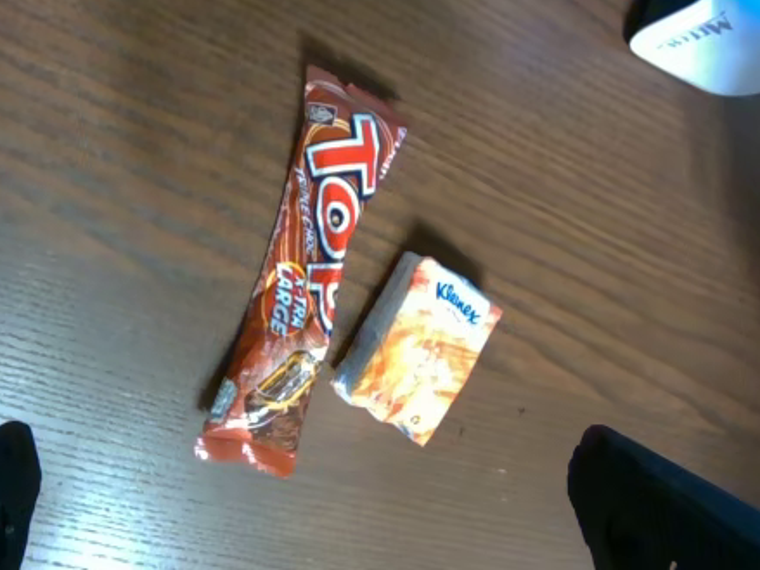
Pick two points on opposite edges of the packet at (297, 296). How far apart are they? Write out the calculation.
Real size: about 16.9 cm
Opposite edges: (248, 463), (359, 90)
Size in pixels = sqrt((359 - 248)^2 + (463 - 90)^2) = 389 px
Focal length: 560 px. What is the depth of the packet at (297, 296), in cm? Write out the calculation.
Distance from the camera = focal length * real size / size in pixels = 560 * 16.9 / 389 = 24.3 cm
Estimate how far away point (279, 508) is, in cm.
27.5
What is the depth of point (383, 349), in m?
0.243
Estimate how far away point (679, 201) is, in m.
0.322
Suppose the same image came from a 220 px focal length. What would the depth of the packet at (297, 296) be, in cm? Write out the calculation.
Distance from the camera = focal length * real size / size in pixels = 220 * 16.9 / 389 = 9.6 cm
